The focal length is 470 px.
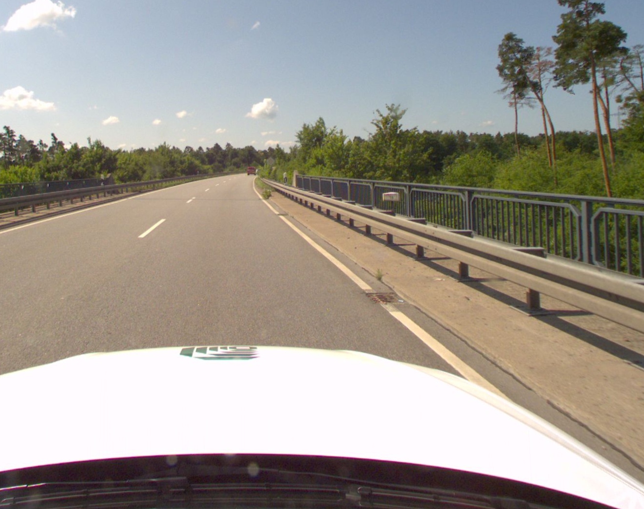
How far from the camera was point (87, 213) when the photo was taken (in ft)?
51.9

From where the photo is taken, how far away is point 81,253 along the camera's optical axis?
320 inches

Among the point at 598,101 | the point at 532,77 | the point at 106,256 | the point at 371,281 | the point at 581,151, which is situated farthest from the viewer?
the point at 581,151

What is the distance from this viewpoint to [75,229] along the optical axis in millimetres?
11267

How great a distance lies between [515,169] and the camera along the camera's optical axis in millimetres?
54806

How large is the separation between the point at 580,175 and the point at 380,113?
75.6 ft

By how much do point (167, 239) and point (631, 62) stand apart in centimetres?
6859

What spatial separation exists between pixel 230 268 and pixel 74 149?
30.8m

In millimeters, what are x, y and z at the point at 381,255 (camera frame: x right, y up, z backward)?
(877, 17, -8246)

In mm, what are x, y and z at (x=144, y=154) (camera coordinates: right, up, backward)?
(-25383, 13739, -63054)

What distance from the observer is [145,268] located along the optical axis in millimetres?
7098

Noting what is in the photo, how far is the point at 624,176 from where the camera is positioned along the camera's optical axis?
1781 inches

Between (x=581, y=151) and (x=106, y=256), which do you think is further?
(x=581, y=151)

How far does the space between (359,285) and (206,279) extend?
2085 millimetres

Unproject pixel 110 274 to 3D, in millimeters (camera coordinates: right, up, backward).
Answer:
(-3130, -345, -6678)

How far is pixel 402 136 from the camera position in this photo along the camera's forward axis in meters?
31.2

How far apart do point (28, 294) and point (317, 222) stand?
28.3ft

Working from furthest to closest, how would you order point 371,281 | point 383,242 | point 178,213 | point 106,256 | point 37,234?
1. point 178,213
2. point 37,234
3. point 383,242
4. point 106,256
5. point 371,281

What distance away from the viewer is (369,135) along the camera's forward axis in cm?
3216

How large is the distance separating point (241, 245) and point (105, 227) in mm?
4883

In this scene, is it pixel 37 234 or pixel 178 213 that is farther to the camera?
pixel 178 213

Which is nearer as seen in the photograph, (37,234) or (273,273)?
(273,273)

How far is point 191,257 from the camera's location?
8.16 metres
